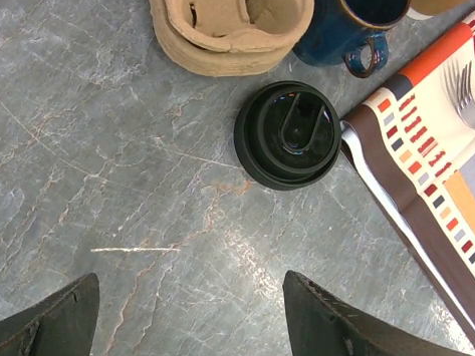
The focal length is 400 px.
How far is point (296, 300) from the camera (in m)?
0.130
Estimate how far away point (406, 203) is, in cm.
36.9
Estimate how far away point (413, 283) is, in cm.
37.2
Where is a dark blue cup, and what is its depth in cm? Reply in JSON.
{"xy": [352, 18], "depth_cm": 27.3}
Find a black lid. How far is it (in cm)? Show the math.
Pixel: (287, 127)
Endpoints: (239, 159), (334, 111)
Size in pixels = √((334 - 239)² + (159 - 111)²) = 106 px
Physical size ≈ 8.6 cm
Depth = focal length · physical size / size in pixels = 400 · 8.6 / 106 = 32.5 cm
